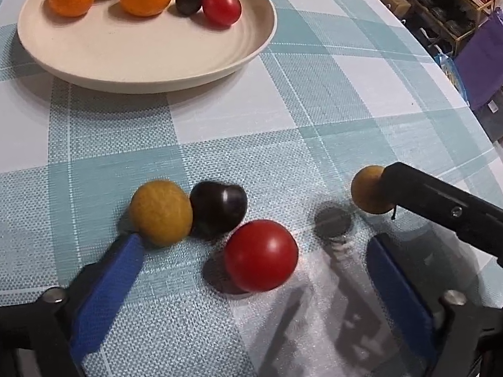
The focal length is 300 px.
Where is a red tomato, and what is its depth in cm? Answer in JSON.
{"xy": [261, 255], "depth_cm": 11.0}
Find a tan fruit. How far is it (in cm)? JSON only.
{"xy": [161, 213], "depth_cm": 11.2}
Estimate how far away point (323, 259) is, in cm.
14.6
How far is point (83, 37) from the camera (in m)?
0.178
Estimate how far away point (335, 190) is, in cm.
17.3
